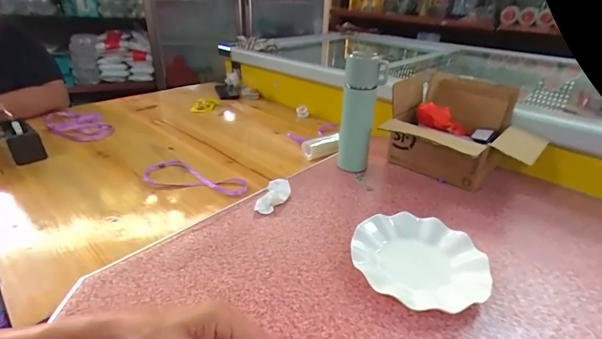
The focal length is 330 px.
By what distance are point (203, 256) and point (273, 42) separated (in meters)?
1.07

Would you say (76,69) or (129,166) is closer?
(129,166)

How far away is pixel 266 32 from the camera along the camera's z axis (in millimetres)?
1698

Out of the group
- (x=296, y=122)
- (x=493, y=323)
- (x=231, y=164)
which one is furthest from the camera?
(x=296, y=122)

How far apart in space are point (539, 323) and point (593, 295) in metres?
0.11

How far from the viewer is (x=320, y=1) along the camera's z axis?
6.109 feet

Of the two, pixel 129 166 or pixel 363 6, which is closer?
pixel 129 166

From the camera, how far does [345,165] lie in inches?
27.57

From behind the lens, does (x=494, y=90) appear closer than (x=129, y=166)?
Yes

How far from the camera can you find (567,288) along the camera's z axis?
44.9 cm

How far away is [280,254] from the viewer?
496mm

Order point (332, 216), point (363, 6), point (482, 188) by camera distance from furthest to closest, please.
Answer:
point (363, 6), point (482, 188), point (332, 216)

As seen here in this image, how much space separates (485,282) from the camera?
1.397 feet

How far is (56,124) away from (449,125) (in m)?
1.06

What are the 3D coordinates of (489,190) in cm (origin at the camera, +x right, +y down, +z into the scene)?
(36.6, 4.0, 64.2)

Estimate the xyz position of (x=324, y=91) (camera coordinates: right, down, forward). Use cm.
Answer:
(7.8, -26.2, 111.2)

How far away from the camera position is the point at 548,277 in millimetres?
466

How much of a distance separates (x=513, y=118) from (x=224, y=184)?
61.3 cm

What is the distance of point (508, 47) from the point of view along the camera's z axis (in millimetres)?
1635

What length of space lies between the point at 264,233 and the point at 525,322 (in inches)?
14.53

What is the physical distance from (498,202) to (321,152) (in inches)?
15.15

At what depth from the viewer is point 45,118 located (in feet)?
3.18

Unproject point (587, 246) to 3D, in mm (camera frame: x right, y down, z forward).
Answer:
(451, 121, 519)
